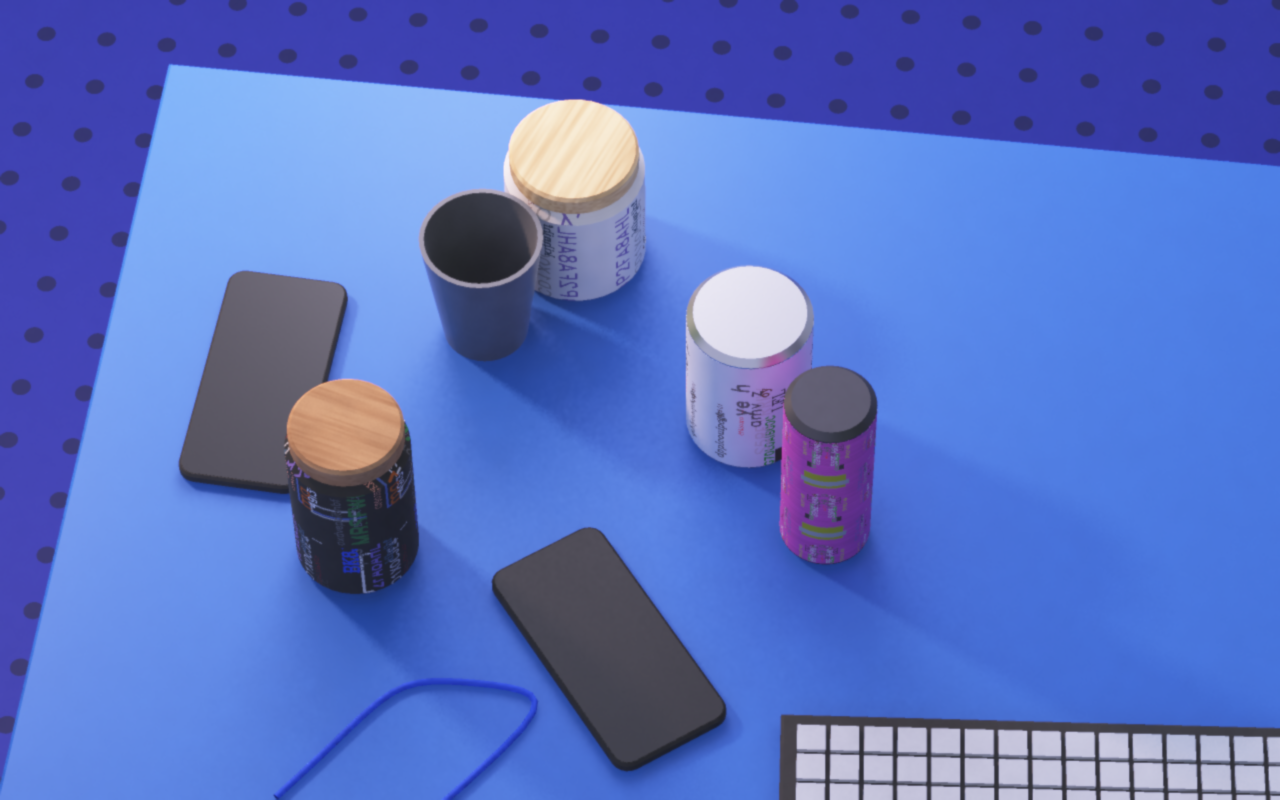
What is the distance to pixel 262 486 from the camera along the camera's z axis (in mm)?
2696

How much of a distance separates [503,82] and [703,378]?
1135mm

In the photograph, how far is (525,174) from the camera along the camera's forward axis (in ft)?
8.89

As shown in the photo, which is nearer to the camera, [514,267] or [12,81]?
[514,267]

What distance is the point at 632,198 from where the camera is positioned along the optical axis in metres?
2.72

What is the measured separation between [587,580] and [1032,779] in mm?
287

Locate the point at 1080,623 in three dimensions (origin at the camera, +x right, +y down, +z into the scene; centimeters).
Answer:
(25.5, 13.0, 264.5)

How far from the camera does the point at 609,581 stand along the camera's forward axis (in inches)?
104.49

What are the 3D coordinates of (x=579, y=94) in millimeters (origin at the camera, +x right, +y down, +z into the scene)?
(-50, -250, 3739)

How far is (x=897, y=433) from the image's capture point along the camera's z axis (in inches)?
107.19

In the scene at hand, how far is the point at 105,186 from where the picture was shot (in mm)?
3688

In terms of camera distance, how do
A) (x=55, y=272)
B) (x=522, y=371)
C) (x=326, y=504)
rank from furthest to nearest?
(x=55, y=272) → (x=522, y=371) → (x=326, y=504)

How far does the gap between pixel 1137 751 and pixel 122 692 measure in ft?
1.91

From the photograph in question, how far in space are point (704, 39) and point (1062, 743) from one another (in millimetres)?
1300

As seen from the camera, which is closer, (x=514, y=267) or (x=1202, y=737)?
(x=1202, y=737)

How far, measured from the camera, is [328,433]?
2571 mm

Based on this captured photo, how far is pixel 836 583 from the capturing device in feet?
8.73
